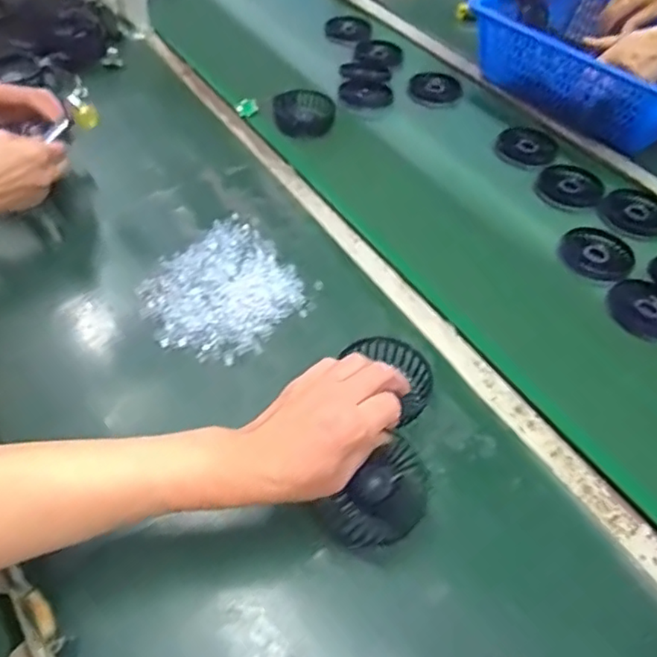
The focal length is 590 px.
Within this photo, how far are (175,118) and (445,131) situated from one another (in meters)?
0.392

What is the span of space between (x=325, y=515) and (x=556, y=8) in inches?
38.53

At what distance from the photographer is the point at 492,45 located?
0.939m

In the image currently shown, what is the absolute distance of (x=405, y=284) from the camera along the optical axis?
2.178ft

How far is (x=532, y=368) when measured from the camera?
2.224 feet

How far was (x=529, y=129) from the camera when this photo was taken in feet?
2.891

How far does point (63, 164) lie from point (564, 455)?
0.594 metres

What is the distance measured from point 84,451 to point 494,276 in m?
0.512

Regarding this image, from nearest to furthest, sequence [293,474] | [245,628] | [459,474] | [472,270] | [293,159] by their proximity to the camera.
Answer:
[293,474] → [245,628] → [459,474] → [472,270] → [293,159]

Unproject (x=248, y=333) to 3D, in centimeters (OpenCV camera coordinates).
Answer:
(-8.0, 0.5, 59.0)

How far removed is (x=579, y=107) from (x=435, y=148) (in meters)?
0.228

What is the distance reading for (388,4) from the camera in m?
1.217

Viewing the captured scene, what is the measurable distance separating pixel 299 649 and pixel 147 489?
16.1 centimetres

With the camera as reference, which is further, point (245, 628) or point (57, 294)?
point (57, 294)

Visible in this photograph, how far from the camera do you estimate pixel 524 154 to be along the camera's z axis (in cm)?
84.3

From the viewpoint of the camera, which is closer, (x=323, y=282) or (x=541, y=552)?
(x=541, y=552)

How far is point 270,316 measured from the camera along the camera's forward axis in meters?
0.605

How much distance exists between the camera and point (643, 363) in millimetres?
633

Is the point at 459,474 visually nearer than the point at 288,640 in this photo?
No

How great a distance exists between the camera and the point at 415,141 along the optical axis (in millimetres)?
846

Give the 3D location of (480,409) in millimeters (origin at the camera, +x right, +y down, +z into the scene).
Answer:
(144, 77, 562)

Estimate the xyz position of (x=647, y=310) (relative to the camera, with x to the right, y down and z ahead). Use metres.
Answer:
(0.353, -0.019, 0.656)

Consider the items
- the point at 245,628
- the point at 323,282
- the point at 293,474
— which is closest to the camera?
the point at 293,474
